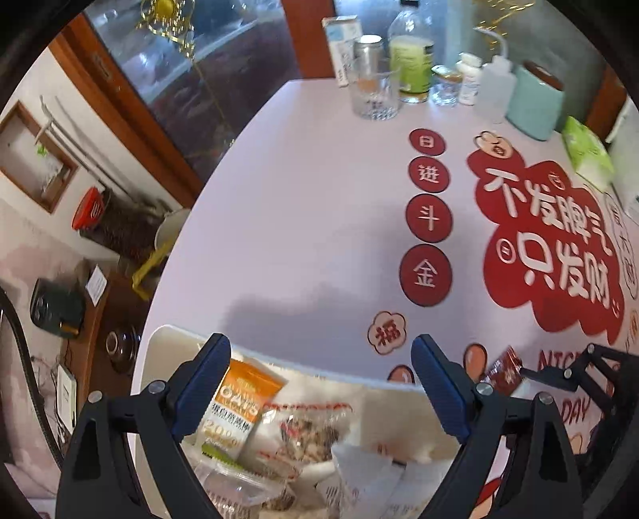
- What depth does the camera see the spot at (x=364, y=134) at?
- 12.2 inches
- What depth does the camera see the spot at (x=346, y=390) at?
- 7.5 inches
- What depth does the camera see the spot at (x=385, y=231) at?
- 9.7 inches
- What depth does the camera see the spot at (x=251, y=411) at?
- 7.1 inches
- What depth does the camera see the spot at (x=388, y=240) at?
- 9.6 inches
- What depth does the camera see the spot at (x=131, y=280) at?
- 36.8 inches
